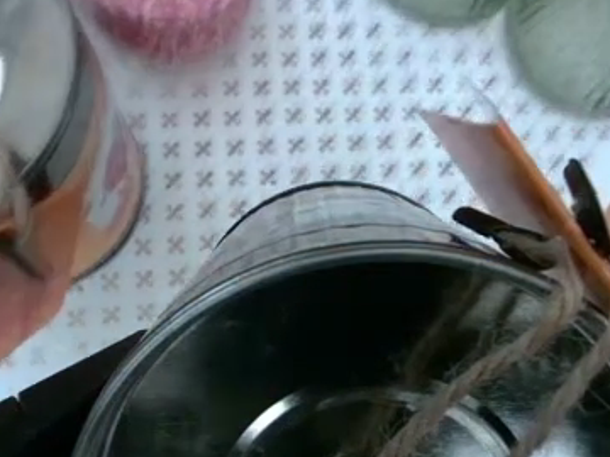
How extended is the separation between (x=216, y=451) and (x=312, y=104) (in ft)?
0.51

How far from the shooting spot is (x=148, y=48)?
0.18 metres

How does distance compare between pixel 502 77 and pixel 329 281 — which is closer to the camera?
pixel 329 281

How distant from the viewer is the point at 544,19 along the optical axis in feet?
0.69

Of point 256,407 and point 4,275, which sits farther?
point 4,275

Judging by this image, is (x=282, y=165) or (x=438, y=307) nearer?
(x=438, y=307)

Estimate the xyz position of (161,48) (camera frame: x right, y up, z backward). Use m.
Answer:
(-0.047, 0.058, -0.181)

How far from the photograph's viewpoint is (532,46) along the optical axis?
214 mm

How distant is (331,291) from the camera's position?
2.74 inches

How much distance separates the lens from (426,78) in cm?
21.8

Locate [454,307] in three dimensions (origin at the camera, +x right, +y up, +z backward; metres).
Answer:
(0.019, -0.010, -0.071)

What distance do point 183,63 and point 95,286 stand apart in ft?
0.29

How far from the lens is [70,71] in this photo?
0.11 metres

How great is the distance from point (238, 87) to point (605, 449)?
0.17 m

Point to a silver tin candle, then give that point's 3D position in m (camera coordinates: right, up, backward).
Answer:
(380,373), at (0.010, -0.020, -0.075)

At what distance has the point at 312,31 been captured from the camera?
21.5cm

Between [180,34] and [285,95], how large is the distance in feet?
0.16

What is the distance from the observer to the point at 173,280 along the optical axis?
0.621 ft
